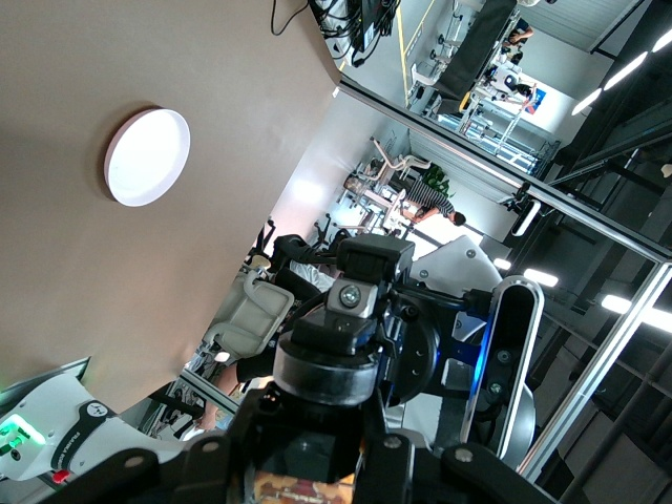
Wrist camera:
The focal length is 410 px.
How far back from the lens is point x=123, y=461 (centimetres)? approx. 10.7 cm
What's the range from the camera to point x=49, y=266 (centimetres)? approx. 64.2 cm
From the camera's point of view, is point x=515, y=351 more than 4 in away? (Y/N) Y
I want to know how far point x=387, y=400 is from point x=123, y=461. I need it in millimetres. approx. 130 mm
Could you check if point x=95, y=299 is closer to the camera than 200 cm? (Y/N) Y
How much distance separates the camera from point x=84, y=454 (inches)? approx. 27.9 in
